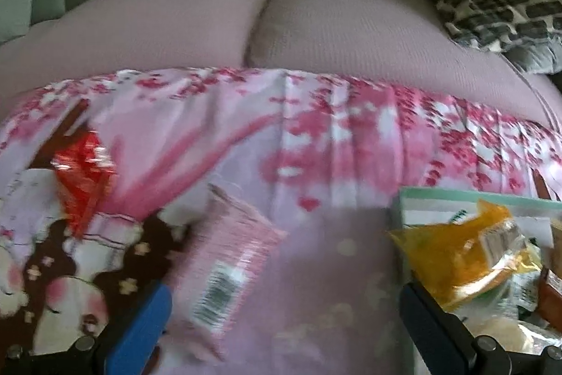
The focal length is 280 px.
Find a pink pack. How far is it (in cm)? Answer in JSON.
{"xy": [229, 248], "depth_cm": 16.5}
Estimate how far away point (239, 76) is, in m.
0.296
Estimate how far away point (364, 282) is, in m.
0.187
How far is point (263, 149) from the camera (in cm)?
24.2
